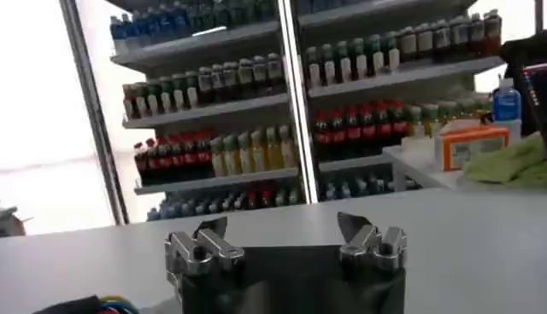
From the viewpoint, the point at (x=64, y=119) is farther than the point at (x=462, y=285) by approximately 1.94 m.
Between the point at (x=158, y=89) and the point at (x=464, y=20), the greater distance from the camera belongs to the point at (x=158, y=89).
Seen from the camera, the point at (x=67, y=104) lies at a depth of 2.22 m.
